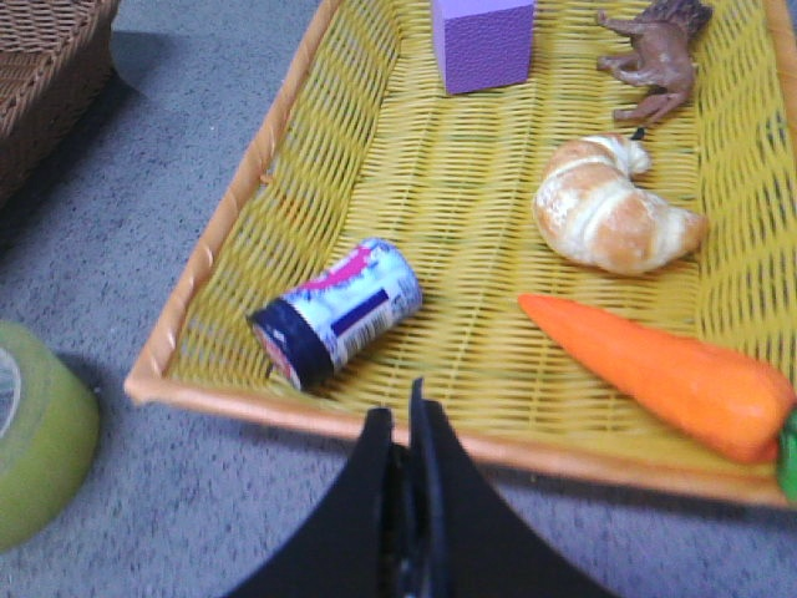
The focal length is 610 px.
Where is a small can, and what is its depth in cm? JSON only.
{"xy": [316, 324], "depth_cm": 28.7}
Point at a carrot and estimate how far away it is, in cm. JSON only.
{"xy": [720, 395], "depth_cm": 23.4}
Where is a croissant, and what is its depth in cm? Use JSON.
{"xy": [595, 218], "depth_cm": 32.1}
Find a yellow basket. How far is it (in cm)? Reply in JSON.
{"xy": [364, 152], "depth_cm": 42.7}
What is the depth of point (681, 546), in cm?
26.9
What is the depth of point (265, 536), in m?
0.29
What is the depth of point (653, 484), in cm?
22.5
